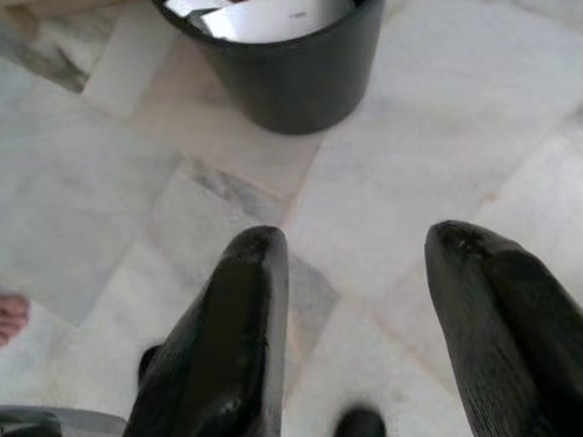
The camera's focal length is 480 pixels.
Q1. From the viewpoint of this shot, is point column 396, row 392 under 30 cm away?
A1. no

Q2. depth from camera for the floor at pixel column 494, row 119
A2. Its depth is about 74 cm.

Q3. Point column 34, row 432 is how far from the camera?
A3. The depth is 30 cm.

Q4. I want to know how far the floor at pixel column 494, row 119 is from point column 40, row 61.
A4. Straight line: 80 cm.

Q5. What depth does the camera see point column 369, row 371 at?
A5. Somewhere near 67 cm.

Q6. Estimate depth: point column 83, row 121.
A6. Depth: 84 cm.

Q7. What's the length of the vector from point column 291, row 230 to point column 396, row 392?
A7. I get 28 cm.

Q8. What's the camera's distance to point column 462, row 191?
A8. 72 cm.

